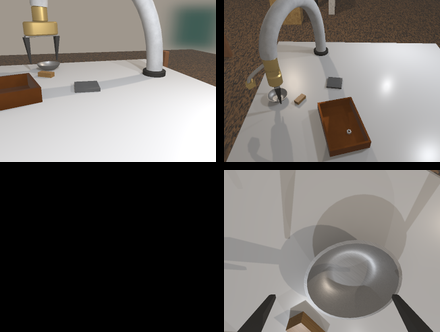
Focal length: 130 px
(1) Which sits in front relative to the camera, pixel column 285, row 323 or the bowl at column 352, row 279?
Solution: The bowl at column 352, row 279.
(2) Which sits in front relative to the camera, pixel column 278, row 187 or pixel column 366, row 305?
Solution: Pixel column 278, row 187.
(3) Which sits in front relative to the camera, pixel column 233, row 207 or pixel column 358, row 307?
Solution: Pixel column 233, row 207.
(4) Has pixel column 317, row 192 got more than 50 mm of space between it and the camera? True or false?
Solution: True.
(5) Can you tell if pixel column 309, row 191 is more than 200 mm away from the camera? True or false?
Solution: False.
(6) Can you estimate how far pixel column 309, row 191 is from pixel column 285, row 323?
Solution: 173 mm.
